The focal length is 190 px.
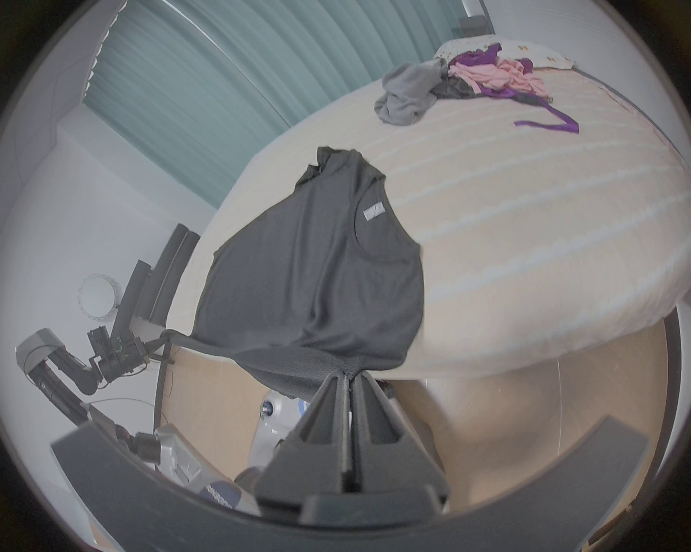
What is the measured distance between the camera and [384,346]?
7.25 inches

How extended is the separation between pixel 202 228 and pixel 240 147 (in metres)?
1.346

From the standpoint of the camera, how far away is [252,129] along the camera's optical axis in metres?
1.364

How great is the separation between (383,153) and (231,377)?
4.301 ft

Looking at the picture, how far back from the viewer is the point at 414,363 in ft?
0.597

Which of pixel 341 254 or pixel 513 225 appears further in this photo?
pixel 341 254

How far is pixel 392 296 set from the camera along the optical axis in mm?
203

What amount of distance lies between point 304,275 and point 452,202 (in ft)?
0.795

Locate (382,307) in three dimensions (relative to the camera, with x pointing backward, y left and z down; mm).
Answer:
(-204, -41, 35)

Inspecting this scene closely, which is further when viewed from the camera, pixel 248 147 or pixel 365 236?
pixel 248 147

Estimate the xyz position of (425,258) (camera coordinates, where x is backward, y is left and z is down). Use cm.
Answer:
(-21.0, -9.5, -2.0)

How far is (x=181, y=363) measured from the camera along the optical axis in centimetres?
141.8

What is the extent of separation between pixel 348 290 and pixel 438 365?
137 mm

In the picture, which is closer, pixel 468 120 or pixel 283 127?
pixel 468 120

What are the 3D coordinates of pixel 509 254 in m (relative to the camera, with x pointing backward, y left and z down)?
(-0.158, -0.174, -0.022)

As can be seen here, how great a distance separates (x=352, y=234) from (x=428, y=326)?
170 millimetres

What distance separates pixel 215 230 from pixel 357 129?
0.777 meters

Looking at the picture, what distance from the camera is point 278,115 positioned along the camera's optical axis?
4.153ft

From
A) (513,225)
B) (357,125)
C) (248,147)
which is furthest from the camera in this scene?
(248,147)

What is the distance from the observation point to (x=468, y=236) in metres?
0.192

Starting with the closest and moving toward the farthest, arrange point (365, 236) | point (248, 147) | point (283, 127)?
point (365, 236), point (283, 127), point (248, 147)

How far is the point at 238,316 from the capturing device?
1.084 ft

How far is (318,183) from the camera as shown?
40.9cm
